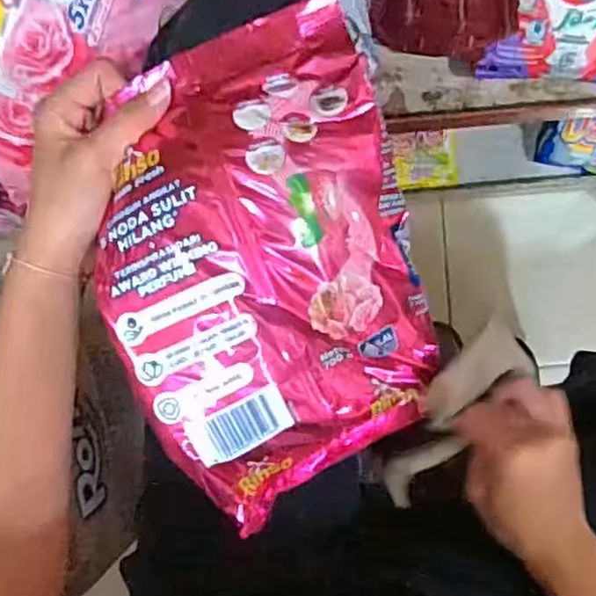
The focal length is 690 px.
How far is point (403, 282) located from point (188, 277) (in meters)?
0.128

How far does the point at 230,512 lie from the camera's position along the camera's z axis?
1.299 feet

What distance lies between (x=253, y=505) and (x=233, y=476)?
27 millimetres

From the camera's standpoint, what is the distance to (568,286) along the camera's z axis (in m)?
1.056

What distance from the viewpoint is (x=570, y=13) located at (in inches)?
21.27

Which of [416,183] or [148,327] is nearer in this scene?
[148,327]

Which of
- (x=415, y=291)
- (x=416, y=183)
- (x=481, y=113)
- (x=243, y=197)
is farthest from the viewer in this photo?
(x=416, y=183)

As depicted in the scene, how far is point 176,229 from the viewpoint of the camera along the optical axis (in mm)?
379

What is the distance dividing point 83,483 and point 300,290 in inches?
19.77

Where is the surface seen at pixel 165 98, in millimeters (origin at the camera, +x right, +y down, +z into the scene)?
(-71, -108, 405)

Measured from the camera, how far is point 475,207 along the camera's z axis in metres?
1.028

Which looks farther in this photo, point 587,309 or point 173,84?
point 587,309

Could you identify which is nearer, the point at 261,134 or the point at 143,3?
the point at 261,134

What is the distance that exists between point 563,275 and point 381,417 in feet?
2.349

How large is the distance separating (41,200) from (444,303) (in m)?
0.731

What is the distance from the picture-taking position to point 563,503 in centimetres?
41.3

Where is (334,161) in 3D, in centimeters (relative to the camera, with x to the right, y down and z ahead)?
(2.1, -7.2, 38.6)

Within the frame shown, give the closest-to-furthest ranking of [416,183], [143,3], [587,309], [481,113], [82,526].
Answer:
[143,3]
[481,113]
[82,526]
[416,183]
[587,309]

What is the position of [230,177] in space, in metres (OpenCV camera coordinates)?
(-0.034, -0.061, 0.372)

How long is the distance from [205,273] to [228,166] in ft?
0.184

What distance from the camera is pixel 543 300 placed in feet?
3.460

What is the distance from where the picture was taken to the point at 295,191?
0.375 meters

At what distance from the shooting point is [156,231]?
38.2cm
